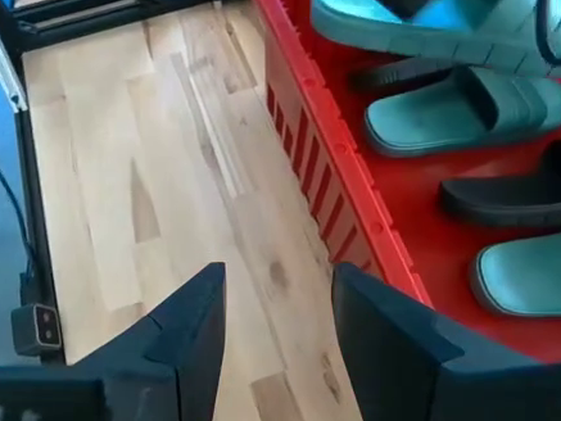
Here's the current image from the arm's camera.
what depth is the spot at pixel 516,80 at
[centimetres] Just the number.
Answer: 53.2
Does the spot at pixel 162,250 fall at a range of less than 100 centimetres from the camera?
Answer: Yes.
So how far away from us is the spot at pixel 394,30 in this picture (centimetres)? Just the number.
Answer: 28.4
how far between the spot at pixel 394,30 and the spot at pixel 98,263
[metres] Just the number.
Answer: 0.410
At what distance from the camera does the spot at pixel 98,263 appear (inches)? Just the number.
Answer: 19.4
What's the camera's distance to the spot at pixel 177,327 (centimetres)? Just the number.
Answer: 6.7
